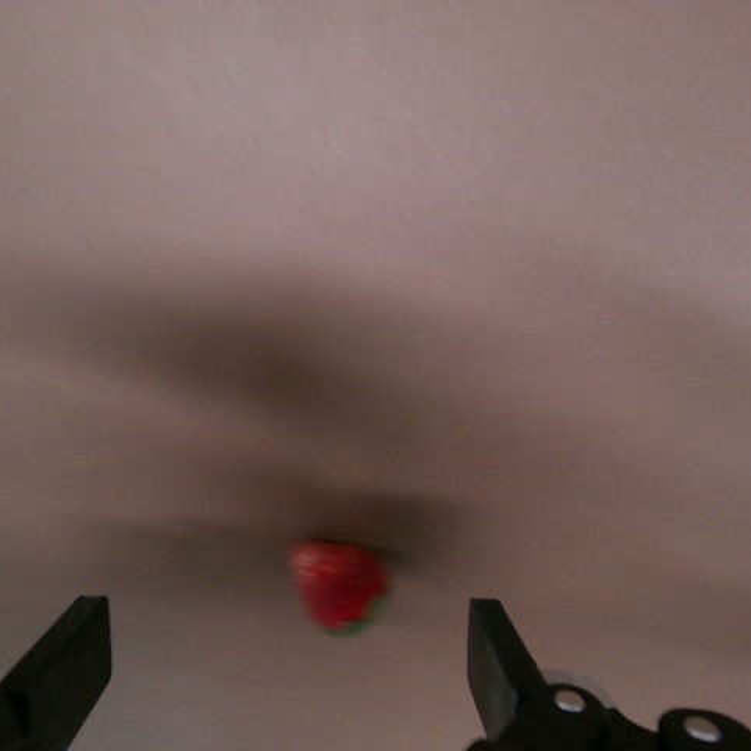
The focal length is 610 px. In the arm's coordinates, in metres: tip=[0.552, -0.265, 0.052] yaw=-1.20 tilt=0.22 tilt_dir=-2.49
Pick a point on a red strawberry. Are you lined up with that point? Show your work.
Red strawberry: at (340, 578)
Where the gripper would land: (289, 506)
Gap right in the image: about 0.017 m
Gap up in the image: about -0.017 m
Image right, in the arm's axes = (cos(yaw), sin(yaw)) = (cos(-1.20), sin(-1.20)) = (0.362, -0.932)
Image up, in the arm's axes = (-sin(yaw), cos(yaw)) = (0.932, 0.362)
Move = gap right * image right + gap up * image up = 0.017 * (0.362, -0.932) + (-0.017) * (0.932, 0.362) = (-0.010, -0.022) m
New position = tip + move = (0.552, -0.265) + (-0.010, -0.022) = (0.542, -0.287) m
Length of the move = sqrt((-0.010)^2 + (-0.022)^2) = 0.024 m
Lined up (within 0.02 m)? 0.024 >= 0.02, so no
